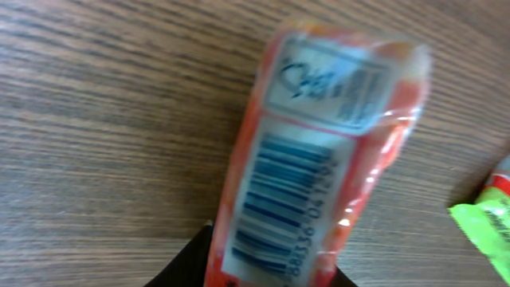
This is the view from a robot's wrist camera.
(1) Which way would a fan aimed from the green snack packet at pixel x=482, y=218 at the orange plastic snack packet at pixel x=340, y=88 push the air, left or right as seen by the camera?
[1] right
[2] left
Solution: 2
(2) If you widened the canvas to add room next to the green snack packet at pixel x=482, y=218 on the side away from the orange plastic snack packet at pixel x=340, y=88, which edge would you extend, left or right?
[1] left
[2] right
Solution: 2
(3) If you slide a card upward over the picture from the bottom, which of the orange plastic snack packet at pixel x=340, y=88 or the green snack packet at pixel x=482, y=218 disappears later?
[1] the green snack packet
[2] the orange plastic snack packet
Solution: 2
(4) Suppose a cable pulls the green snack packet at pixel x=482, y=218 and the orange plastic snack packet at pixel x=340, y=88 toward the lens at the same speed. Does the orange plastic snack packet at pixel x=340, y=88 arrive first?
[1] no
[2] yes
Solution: 2
